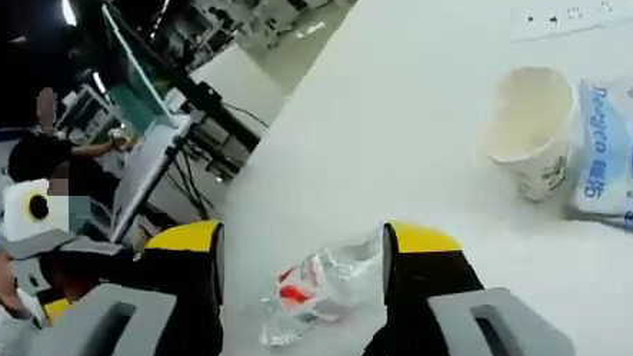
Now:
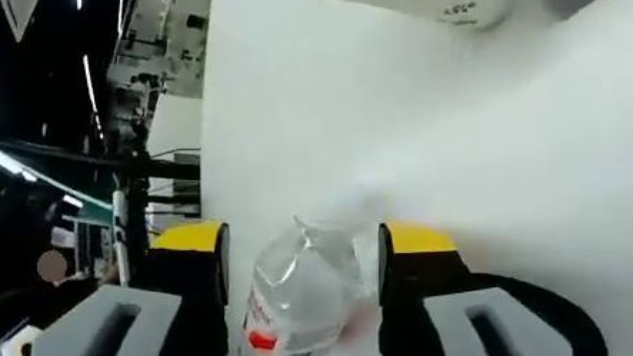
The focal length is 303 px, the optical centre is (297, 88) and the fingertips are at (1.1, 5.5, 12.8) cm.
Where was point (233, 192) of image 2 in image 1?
[276, 182]
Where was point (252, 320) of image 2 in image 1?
[296, 278]
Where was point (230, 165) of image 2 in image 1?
[286, 158]
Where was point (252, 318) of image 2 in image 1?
[297, 276]
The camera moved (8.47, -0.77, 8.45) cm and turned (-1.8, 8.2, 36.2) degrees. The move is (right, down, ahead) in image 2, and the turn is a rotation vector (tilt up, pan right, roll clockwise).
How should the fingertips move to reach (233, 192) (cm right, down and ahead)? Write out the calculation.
Same point in image 1: (276, 182)
Lens distortion: too large to triangulate
Estimated depth ≈ 34.8 cm
Right of the camera ≈ -7.8 cm
Down from the camera ≈ 12.6 cm
From the fingertips = (right, down, depth) - fingertips = (-7.8, 12.6, 34.8) - (1.1, 5.5, 12.8) = (-8.9, 7.1, 22.0) cm
Between the fingers? no
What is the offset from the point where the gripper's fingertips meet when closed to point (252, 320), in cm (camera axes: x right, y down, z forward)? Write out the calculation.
Same point in image 1: (296, 278)
Lens distortion: too large to triangulate
Estimated depth ≈ 13.5 cm
Right of the camera ≈ -2.6 cm
Down from the camera ≈ 13.4 cm
From the fingertips = (right, down, depth) - fingertips = (-2.6, 13.4, 13.5) - (1.1, 5.5, 12.8) = (-3.7, 7.9, 0.7) cm
Between the fingers? no
